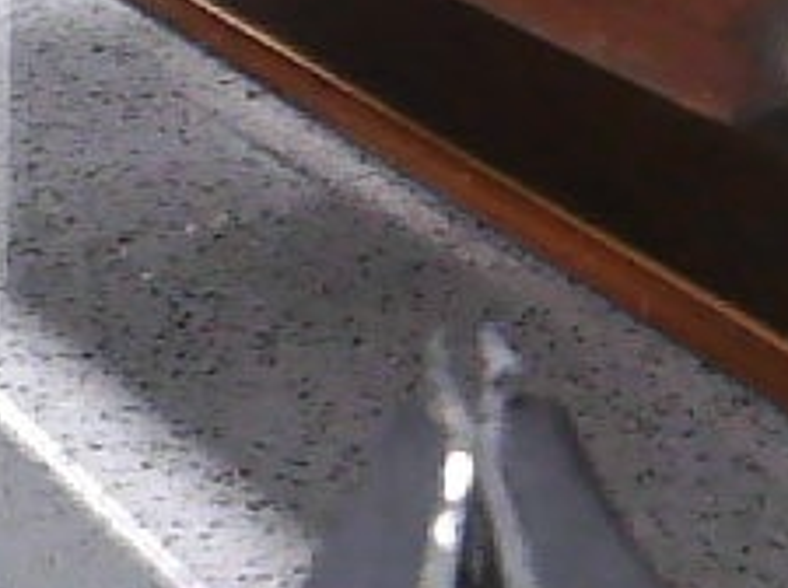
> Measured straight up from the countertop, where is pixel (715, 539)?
Its height is 0.000m.
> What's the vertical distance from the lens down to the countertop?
It's 0.184m up.
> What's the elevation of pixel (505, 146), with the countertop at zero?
Its height is 0.021m.
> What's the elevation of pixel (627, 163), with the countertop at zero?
It's 0.033m up.
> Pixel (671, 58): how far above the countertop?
Its height is 0.116m.
